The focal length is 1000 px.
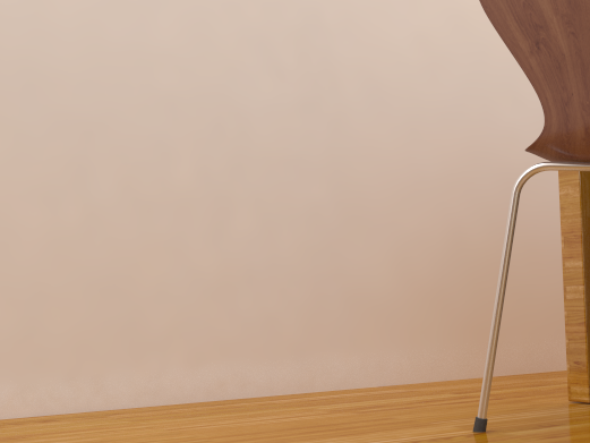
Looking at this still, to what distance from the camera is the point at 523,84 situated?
243 cm

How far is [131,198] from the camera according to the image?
191 cm

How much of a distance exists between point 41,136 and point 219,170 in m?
0.36

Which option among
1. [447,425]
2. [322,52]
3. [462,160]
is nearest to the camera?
[447,425]

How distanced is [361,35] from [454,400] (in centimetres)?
84

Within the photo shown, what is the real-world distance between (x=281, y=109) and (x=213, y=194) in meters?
0.24

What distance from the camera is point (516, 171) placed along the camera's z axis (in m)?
2.40

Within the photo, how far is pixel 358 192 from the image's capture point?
2167 mm

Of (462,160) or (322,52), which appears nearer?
(322,52)

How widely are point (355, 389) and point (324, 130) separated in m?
0.55

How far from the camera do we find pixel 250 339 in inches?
79.0

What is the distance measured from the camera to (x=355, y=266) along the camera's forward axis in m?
2.15

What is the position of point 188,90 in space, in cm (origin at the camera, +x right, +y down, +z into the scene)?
(-21, -26, 199)

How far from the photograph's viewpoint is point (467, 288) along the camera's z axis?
229cm

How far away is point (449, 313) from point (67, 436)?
1.05 m

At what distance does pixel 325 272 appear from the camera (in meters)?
2.11

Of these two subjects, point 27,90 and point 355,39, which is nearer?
point 27,90

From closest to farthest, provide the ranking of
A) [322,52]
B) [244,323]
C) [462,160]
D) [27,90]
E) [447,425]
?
[447,425]
[27,90]
[244,323]
[322,52]
[462,160]

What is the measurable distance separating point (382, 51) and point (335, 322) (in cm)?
61

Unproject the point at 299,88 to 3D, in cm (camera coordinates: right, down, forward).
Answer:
(1, -28, 212)

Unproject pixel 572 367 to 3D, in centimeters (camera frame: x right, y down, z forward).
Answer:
(47, 25, 169)

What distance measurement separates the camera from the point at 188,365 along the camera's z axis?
1.94 meters

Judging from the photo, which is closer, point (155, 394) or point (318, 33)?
point (155, 394)
